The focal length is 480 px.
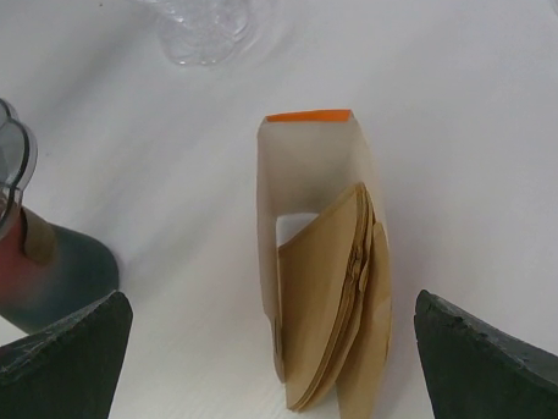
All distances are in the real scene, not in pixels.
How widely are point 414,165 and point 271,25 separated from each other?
0.209 metres

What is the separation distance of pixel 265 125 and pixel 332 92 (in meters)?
0.194

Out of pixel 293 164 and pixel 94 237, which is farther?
pixel 94 237

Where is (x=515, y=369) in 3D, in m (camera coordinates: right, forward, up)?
(0.044, 0.087, -0.030)

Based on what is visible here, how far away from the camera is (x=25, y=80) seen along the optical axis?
20.19 inches

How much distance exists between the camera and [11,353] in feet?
0.304

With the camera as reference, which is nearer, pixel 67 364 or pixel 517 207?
pixel 67 364

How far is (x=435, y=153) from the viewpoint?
15.19 inches

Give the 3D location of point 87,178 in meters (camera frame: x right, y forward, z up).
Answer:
(-0.175, 0.440, 0.028)

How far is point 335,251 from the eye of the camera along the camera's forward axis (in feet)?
0.939

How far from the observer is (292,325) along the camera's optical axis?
327mm

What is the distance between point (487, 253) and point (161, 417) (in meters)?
0.263

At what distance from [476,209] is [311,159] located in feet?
0.518

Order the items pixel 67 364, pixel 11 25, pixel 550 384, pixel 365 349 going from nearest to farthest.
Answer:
1. pixel 550 384
2. pixel 67 364
3. pixel 365 349
4. pixel 11 25

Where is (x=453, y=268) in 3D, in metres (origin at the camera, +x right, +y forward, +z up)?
(0.126, 0.342, -0.043)

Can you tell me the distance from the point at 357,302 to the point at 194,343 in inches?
5.76

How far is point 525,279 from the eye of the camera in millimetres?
330

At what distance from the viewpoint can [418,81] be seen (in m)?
0.419

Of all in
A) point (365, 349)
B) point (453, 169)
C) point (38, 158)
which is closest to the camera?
point (365, 349)

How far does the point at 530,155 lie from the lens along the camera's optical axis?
370 millimetres

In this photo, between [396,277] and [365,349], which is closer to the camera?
[365,349]

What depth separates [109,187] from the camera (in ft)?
1.416

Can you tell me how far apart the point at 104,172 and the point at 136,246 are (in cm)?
8.5
